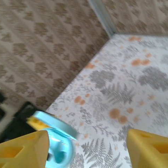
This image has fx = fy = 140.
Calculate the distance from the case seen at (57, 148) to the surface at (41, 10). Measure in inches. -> Best guess: 26.2 inches.
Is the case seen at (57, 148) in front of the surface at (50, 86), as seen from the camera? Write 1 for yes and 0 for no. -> 1
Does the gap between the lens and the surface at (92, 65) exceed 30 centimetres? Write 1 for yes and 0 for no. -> 1
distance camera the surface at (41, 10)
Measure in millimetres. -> Approximately 645 millimetres.
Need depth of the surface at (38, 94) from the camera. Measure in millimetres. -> It's about 776 millimetres away.
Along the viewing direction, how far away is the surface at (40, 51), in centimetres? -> About 70.6 centimetres from the camera.
